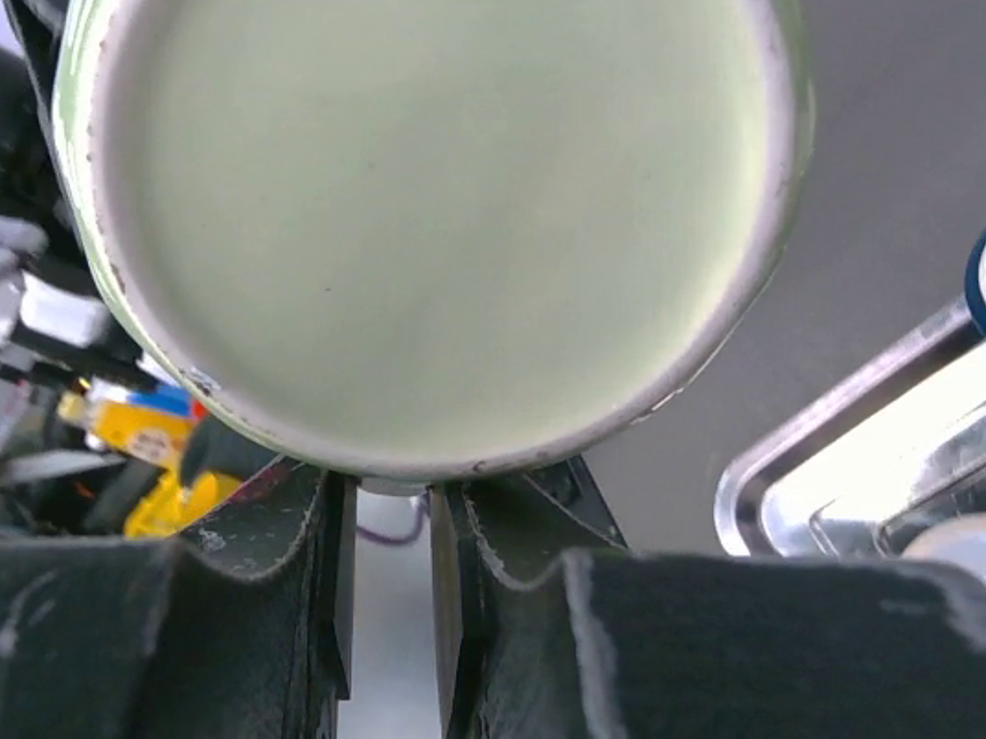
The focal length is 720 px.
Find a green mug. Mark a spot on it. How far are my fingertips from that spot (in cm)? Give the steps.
Where the fingertips would meet: pixel (400, 402), depth: about 14.9 cm
Green mug: pixel (433, 140), depth: about 7.3 cm
Forward = object depth - fingertip depth = 7.3 - 14.9 = -7.6 cm
Right of the fingertips: about 0.5 cm
Down from the fingertips: about -3.7 cm
Distance = sqrt(forward^2 + right^2 + down^2) = sqrt((-7.6)^2 + 0.5^2 + (-3.7)^2) = 8.5 cm
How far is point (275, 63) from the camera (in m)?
0.071
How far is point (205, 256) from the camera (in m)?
0.078
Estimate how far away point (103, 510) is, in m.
2.944
